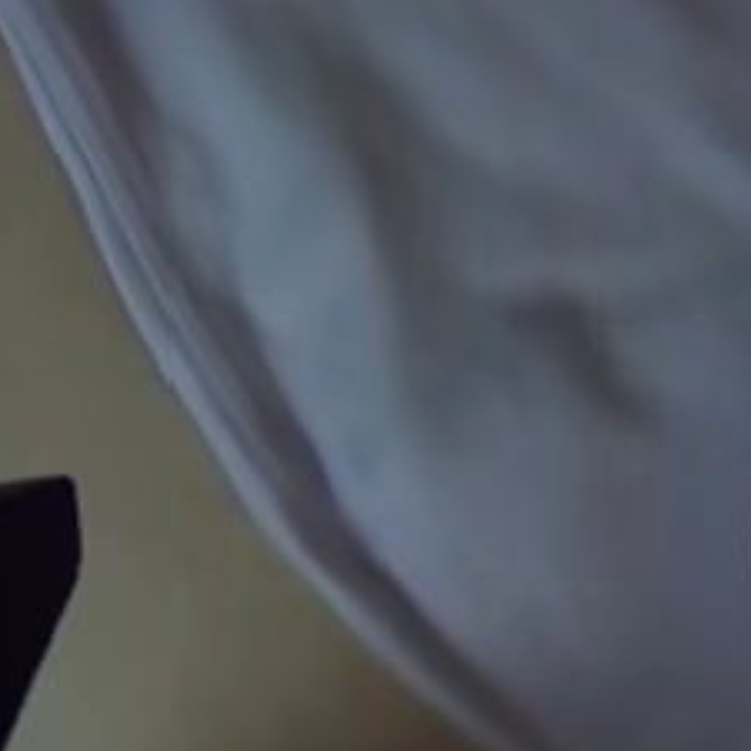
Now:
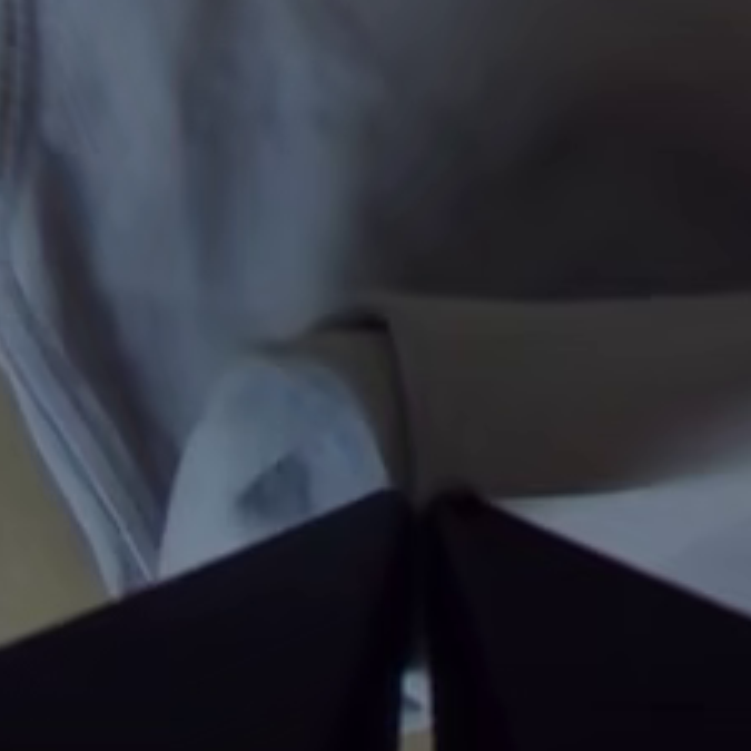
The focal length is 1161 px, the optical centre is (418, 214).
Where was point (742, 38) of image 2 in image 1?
out of view
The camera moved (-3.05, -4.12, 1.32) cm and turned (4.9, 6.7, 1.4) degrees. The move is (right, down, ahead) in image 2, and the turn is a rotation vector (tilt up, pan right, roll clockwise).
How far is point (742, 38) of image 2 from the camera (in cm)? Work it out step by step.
Same point in image 1: out of view, so can't triangulate
Depth ≈ 23.5 cm
